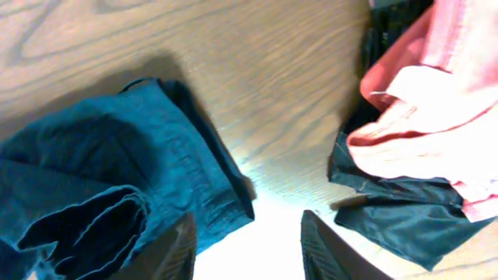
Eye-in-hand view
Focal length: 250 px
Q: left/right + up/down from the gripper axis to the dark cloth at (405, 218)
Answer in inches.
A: right: 7.9 in, down: 6.1 in
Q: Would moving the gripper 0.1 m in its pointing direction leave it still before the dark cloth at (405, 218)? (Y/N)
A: Y
